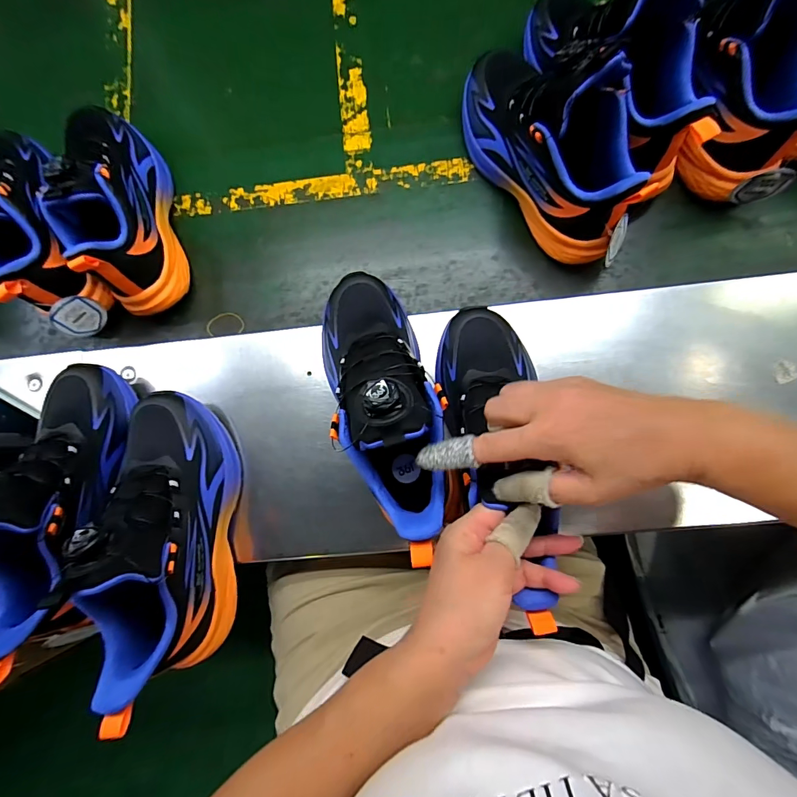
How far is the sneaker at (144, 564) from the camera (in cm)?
35.0
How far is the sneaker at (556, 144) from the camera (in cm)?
39.2
